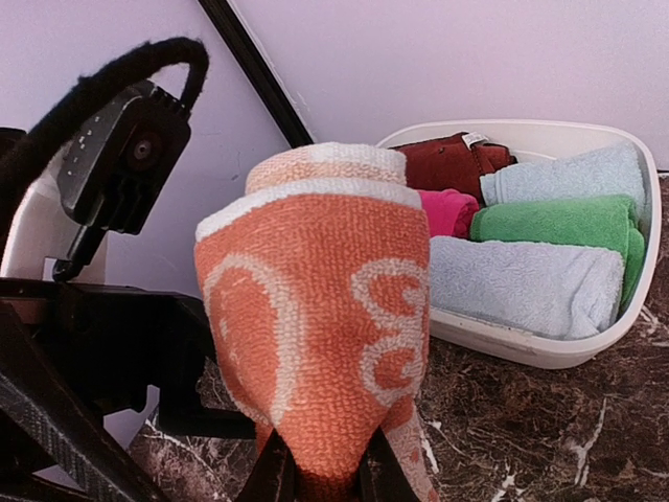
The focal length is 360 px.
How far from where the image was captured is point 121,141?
10.0 centimetres

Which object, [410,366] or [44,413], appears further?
[410,366]

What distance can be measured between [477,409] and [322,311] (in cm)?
24.5

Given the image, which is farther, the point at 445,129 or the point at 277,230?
the point at 445,129

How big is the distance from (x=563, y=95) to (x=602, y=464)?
39.0 cm

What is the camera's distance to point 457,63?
15.46 inches

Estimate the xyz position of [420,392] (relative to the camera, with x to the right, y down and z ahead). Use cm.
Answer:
(8.4, 12.4, 29.1)

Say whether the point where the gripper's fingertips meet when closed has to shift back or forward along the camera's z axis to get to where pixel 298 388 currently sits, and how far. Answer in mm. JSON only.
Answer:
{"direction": "back", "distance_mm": 22}

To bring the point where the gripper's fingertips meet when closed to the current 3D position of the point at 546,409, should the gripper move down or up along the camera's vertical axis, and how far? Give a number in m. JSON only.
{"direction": "down", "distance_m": 0.070}

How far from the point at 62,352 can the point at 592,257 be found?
0.30 m

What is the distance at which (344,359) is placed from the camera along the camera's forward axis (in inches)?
2.93

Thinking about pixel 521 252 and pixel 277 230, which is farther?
pixel 521 252

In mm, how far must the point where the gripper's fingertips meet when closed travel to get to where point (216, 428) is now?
64

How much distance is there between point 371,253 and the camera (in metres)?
0.08

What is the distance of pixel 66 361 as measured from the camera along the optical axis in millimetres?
101

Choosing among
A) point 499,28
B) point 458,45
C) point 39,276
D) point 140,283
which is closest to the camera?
point 39,276

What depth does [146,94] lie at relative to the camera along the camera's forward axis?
0.10 m

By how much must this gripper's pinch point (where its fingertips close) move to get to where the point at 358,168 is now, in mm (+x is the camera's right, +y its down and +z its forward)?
(9, -74, 0)

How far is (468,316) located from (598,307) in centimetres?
9.7

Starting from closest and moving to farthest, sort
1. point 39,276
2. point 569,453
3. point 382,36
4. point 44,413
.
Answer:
point 44,413 → point 39,276 → point 569,453 → point 382,36

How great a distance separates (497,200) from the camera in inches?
13.85

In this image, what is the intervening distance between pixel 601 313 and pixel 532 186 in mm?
172

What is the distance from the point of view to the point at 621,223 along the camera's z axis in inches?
8.04

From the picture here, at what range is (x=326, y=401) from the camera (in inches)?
2.76

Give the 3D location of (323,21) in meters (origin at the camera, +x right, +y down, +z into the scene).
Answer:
(-0.002, -0.331, 0.443)

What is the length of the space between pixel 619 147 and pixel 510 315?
201 mm

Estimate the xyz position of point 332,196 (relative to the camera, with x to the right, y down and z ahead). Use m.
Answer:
(0.002, -0.014, 0.087)
